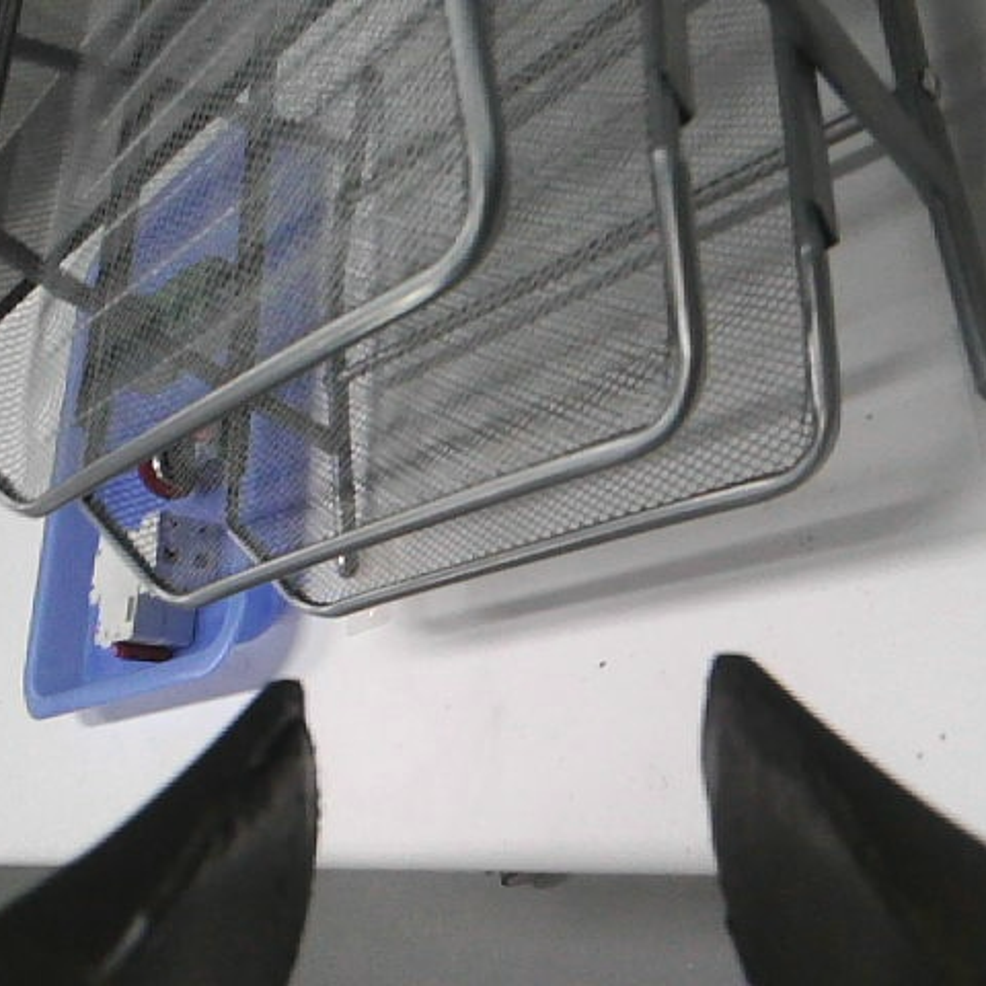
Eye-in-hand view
Distance from the fingertips to the rack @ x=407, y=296: 10.5 centimetres.
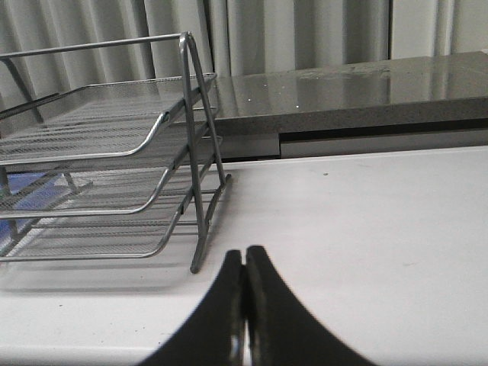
Distance from the fingertips to the rack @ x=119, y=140: 35.9 centimetres.
